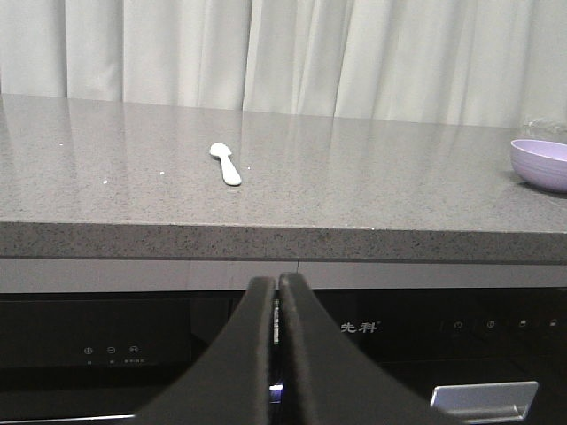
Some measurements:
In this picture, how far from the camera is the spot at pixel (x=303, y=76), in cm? Roughly 103.4cm from the viewpoint.
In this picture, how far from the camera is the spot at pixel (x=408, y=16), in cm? Roughly 104.8cm from the viewpoint.
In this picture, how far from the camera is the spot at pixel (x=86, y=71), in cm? Roughly 96.7cm from the viewpoint.
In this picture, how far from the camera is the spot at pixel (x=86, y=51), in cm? Roughly 95.2cm from the viewpoint.
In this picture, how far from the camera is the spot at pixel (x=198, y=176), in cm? Roughly 58.0cm from the viewpoint.
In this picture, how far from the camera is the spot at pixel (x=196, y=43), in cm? Roughly 98.4cm from the viewpoint.
